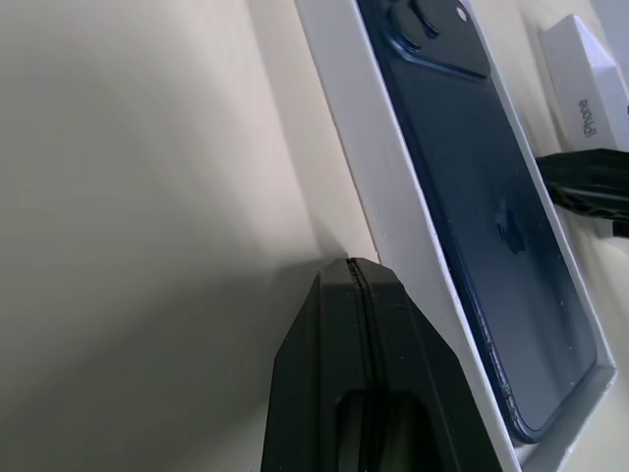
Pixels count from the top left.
<question>Compare pixel column 221, row 404 with pixel column 562, row 320: which one is closer to the camera?</question>
<answer>Pixel column 221, row 404 sits closer.</answer>
<question>What distance separates pixel column 333, row 35 from the camera?</question>
<answer>I'd say 11.6cm.</answer>
<question>At what distance from the camera does pixel column 396, row 71 appear?</question>
<answer>It's 11.3cm away.</answer>
<question>How far away does pixel column 217, row 269 sit from the point where this was shot?</question>
<answer>It's about 8.7cm away.</answer>
